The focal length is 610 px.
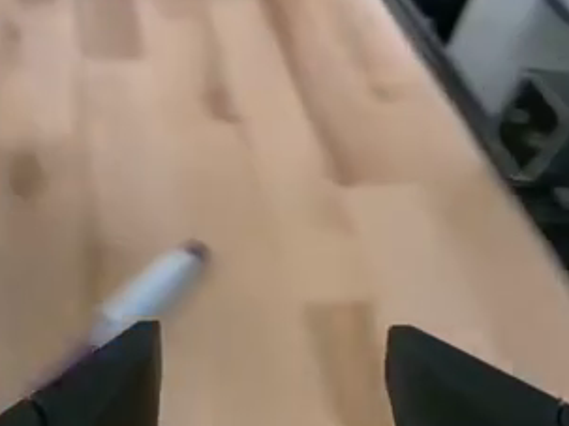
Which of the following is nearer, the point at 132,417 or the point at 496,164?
the point at 132,417

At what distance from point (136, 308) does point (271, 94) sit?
0.585ft

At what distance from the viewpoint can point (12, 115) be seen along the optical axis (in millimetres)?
327

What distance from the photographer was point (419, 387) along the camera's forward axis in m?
0.091

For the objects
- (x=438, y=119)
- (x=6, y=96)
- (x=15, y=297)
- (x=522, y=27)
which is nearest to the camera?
(x=15, y=297)

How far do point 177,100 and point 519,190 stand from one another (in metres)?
0.195

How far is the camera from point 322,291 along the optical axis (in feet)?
0.914

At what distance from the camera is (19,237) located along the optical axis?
0.887 ft

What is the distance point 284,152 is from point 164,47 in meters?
0.118

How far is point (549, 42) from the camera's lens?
7.518ft

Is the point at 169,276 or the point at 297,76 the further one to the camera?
the point at 297,76

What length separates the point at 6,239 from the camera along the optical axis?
0.880 ft

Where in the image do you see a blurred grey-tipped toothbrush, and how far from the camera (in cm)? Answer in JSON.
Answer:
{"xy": [139, 293], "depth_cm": 25.0}

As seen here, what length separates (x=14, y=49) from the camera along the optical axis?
0.368 meters

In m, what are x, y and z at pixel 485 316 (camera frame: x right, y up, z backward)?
(0.090, -0.047, -0.284)

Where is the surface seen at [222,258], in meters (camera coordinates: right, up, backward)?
(-0.029, -0.021, -0.282)

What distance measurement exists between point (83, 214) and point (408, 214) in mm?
164

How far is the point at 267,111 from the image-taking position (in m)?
0.363
